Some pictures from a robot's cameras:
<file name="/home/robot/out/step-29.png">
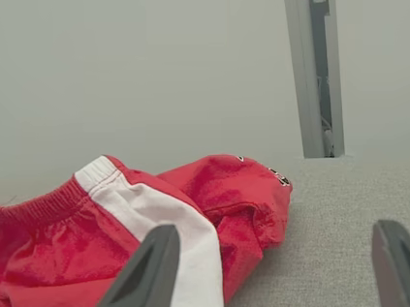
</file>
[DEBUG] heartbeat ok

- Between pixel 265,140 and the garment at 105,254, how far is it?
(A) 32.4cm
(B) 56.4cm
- B
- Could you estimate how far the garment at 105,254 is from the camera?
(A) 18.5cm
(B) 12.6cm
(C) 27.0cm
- C
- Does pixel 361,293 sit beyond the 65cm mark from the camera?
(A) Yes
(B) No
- B
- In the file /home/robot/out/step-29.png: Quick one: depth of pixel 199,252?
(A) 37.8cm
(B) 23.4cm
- B
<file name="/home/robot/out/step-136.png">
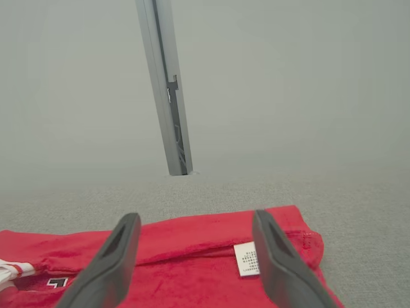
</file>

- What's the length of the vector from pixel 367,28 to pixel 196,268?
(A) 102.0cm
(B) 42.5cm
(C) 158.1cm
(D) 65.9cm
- D
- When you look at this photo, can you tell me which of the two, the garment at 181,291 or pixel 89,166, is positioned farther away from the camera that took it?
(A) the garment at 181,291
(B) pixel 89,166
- B
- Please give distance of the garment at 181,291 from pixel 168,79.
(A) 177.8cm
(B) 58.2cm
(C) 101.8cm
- B
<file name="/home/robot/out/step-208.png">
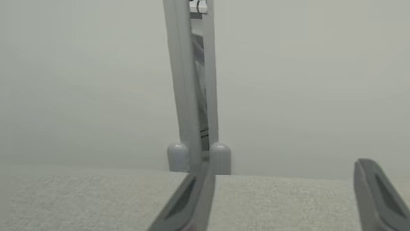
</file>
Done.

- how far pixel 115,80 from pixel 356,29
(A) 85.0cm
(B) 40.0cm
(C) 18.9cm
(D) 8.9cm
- B
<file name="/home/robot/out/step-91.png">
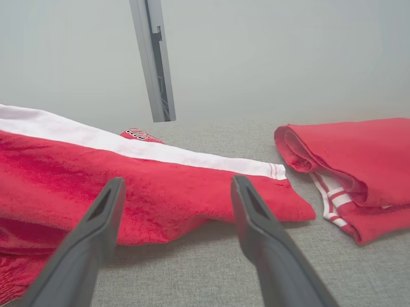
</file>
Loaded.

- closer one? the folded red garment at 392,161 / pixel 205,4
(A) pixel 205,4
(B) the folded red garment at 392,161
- B
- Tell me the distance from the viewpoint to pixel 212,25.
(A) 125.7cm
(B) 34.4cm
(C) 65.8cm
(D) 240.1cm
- C
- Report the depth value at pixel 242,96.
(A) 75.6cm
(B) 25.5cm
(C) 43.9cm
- A
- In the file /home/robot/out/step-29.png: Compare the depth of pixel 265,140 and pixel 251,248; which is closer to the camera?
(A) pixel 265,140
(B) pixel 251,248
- B
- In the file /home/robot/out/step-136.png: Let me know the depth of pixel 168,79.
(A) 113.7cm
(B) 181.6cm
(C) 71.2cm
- C
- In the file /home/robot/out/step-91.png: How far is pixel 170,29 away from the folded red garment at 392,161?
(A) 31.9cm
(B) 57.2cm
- B
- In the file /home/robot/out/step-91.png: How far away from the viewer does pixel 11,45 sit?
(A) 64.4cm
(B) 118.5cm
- A
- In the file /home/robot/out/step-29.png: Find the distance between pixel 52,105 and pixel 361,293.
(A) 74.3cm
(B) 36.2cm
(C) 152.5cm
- A
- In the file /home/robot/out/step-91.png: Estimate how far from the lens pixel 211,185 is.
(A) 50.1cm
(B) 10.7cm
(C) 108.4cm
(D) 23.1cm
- D
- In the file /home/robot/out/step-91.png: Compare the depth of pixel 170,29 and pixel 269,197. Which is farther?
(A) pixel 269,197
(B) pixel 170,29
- B
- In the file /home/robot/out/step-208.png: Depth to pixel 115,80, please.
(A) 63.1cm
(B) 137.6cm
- A
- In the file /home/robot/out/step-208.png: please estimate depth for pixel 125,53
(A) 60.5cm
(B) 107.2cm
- A
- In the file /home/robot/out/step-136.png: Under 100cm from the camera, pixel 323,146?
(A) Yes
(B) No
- A
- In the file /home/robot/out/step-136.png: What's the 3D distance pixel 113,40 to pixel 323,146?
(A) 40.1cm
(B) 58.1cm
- B
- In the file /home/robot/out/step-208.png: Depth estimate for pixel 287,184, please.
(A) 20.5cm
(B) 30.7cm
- B
